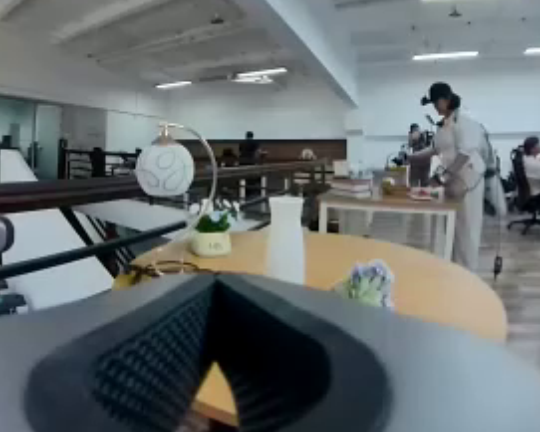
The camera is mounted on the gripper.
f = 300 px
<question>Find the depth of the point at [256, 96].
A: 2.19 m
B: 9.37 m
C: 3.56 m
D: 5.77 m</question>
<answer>D</answer>
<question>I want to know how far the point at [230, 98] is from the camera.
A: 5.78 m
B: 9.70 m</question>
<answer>A</answer>
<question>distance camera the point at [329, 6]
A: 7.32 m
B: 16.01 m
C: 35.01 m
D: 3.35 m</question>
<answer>D</answer>
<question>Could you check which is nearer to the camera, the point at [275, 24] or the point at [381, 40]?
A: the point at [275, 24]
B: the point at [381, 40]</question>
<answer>A</answer>
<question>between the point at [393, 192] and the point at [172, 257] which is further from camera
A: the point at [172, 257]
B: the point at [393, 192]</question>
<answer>B</answer>
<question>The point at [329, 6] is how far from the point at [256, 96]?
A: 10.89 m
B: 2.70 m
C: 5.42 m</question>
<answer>B</answer>
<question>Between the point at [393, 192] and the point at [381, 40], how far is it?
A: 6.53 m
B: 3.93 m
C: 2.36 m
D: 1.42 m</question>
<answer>B</answer>
